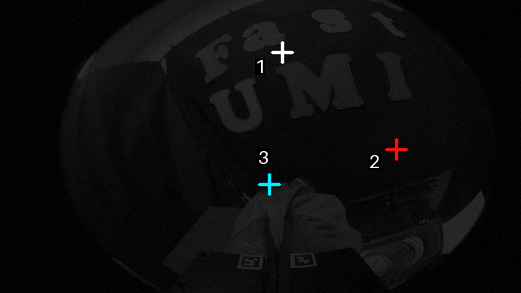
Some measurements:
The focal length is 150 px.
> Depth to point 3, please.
105.3 cm
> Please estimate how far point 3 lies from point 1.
96.3 cm
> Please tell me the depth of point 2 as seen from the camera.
58.7 cm
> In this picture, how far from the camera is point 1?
61.4 cm
